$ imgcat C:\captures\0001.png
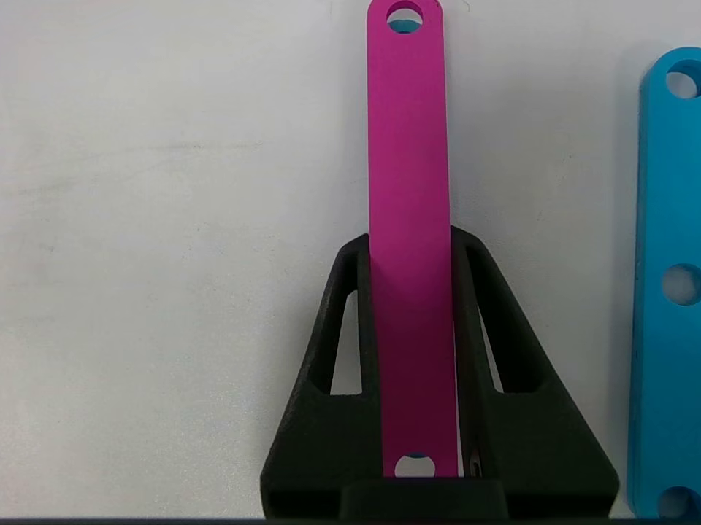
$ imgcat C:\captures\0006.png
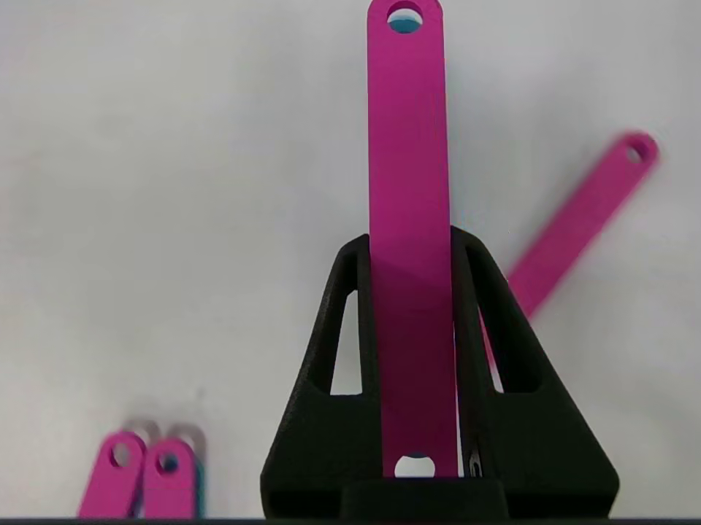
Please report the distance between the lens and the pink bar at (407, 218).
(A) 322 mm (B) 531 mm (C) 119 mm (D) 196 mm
C
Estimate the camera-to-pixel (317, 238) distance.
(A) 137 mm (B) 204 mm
B
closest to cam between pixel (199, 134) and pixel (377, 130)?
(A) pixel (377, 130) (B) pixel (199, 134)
A
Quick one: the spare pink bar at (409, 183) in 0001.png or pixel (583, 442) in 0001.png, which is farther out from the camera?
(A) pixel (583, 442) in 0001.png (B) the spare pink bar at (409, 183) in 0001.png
B
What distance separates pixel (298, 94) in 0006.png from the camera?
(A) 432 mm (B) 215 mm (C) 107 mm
B
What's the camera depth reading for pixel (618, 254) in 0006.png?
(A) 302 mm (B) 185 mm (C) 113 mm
B
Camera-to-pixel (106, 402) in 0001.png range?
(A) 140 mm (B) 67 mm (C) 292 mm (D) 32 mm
A
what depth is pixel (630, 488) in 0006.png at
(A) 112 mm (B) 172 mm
B
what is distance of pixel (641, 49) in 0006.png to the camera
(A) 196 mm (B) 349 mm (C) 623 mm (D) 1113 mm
A
